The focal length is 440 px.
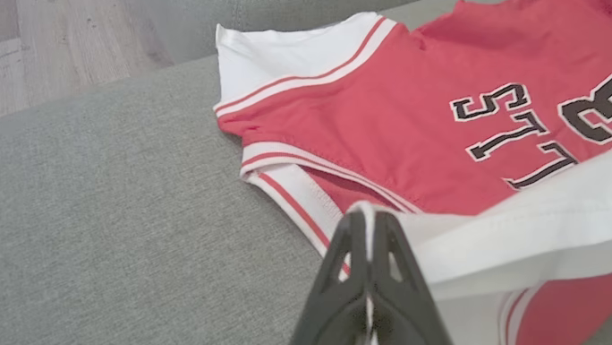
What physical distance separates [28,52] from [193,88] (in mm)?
837

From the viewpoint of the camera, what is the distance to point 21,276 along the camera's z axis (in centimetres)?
22.5

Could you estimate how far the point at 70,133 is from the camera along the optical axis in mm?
299

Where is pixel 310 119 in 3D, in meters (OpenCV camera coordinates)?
(0.003, -0.032, 0.273)

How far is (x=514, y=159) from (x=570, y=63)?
0.387 feet

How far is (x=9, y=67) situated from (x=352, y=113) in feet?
3.04

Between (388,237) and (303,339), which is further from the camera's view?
(388,237)

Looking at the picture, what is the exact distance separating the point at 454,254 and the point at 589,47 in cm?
31.6

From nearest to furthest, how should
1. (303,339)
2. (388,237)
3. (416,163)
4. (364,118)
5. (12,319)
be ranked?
(303,339) < (388,237) < (12,319) < (416,163) < (364,118)

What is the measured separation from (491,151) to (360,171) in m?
0.08

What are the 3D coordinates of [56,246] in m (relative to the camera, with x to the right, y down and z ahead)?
(-0.124, 0.038, 0.235)

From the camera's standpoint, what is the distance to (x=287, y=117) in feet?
0.91

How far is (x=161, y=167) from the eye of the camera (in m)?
0.27

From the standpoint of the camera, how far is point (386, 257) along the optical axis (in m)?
0.09

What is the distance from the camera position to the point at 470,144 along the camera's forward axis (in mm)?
260

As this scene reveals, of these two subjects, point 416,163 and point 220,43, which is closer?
point 416,163

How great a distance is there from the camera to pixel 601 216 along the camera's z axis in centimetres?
11.7

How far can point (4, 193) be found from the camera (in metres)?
0.26

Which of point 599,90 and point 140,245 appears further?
point 599,90

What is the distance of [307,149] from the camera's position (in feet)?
0.84

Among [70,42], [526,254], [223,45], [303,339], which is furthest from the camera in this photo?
[70,42]

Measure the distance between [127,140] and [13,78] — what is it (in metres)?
0.81

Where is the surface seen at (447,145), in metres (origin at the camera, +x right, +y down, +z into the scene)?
(0.087, -0.017, 0.260)
